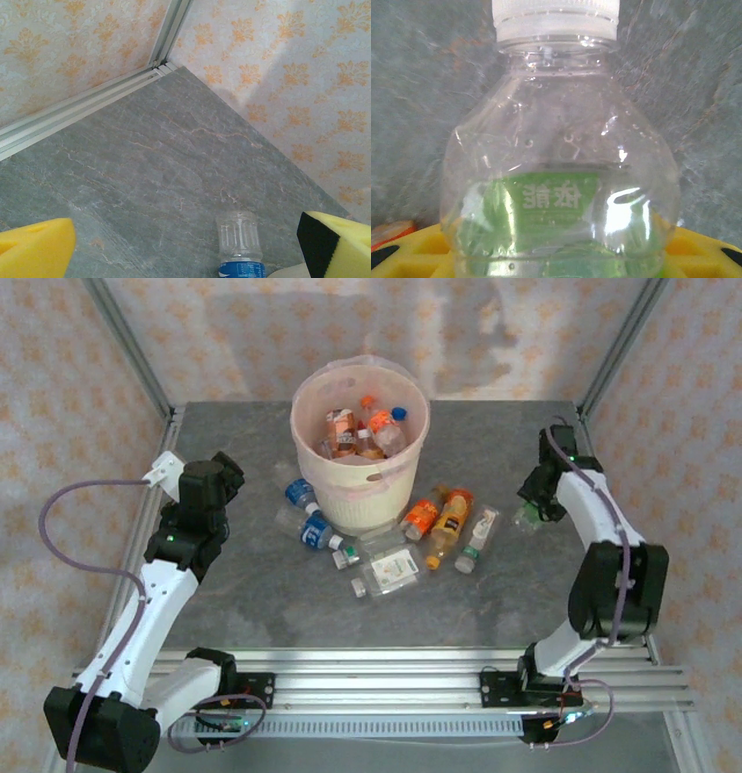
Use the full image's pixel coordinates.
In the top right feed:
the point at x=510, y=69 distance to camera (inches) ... 8
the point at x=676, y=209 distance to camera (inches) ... 8
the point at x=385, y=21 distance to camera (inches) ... 8
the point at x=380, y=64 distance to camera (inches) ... 8
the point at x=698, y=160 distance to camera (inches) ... 7
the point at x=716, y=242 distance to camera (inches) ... 3
